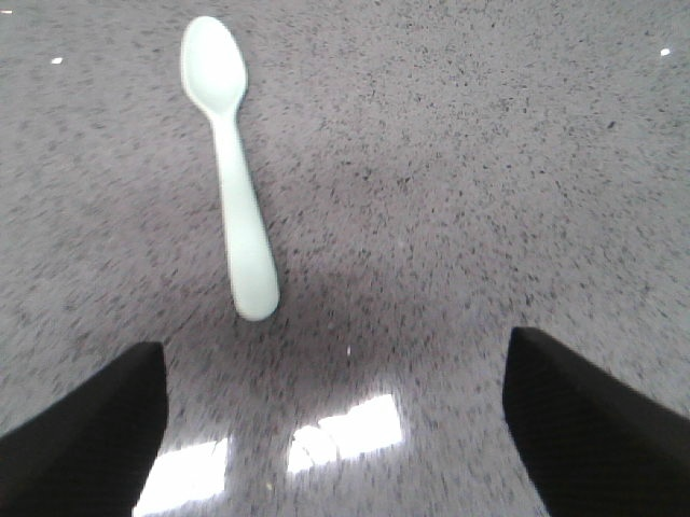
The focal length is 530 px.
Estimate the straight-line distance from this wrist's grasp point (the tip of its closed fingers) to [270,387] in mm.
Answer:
150

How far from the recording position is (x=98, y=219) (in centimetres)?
26.9

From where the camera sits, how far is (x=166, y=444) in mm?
249

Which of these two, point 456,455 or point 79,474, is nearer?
point 79,474

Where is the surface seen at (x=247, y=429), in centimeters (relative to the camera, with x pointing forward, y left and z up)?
(25.4, 4.1, -9.3)

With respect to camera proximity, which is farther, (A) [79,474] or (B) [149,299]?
(B) [149,299]

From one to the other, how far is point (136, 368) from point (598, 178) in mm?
284

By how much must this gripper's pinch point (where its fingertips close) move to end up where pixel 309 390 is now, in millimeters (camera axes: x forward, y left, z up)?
(142, 12, -47)

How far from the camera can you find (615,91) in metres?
0.320

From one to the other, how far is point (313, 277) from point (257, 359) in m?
0.049

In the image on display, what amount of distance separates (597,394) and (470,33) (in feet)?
0.898

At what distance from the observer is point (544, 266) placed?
0.952ft

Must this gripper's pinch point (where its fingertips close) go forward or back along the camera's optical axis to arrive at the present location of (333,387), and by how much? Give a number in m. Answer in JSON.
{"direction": "forward", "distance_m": 0.143}

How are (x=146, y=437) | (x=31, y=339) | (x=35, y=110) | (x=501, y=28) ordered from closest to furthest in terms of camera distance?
(x=146, y=437)
(x=31, y=339)
(x=35, y=110)
(x=501, y=28)

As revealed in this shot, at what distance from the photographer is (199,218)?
27.4 cm

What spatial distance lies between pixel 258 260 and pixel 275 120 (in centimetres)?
8.0

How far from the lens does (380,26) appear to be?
1.025 feet

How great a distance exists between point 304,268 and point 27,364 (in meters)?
0.137

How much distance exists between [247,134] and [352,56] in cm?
7.7

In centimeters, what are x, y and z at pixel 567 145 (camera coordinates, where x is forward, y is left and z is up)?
(30.8, -13.5, 5.1)

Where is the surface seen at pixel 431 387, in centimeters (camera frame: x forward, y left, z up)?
(27.0, -5.0, -7.7)

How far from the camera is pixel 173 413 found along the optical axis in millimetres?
252

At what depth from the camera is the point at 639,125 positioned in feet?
1.038

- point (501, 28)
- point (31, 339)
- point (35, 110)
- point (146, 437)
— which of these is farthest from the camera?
point (501, 28)

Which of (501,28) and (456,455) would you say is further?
(501,28)

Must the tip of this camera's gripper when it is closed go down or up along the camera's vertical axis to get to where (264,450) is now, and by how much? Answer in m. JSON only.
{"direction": "down", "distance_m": 0.072}

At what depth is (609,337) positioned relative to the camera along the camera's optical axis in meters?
0.285
